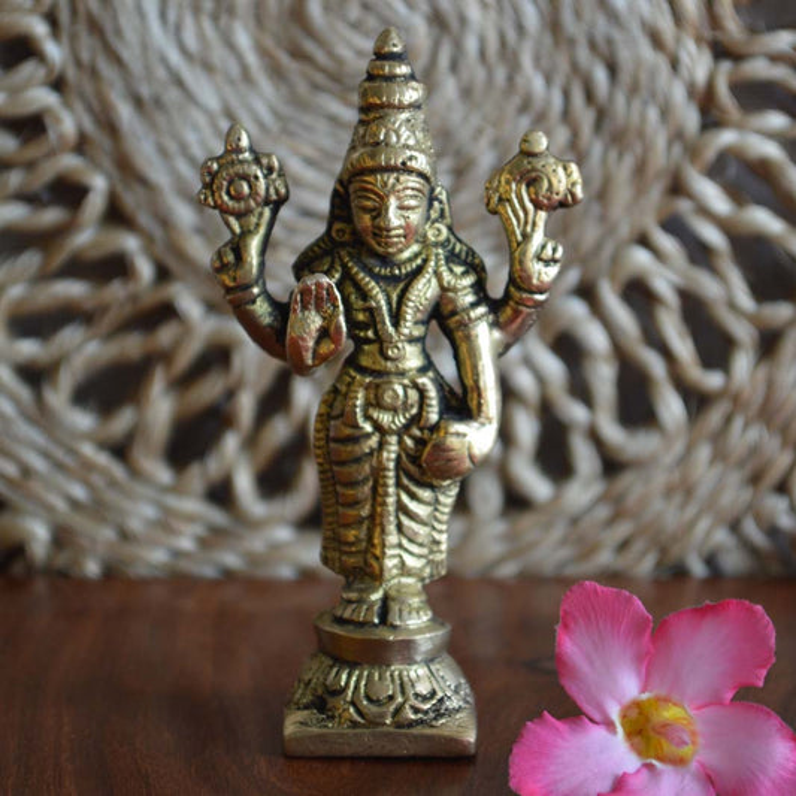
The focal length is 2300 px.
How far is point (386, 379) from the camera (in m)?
0.402
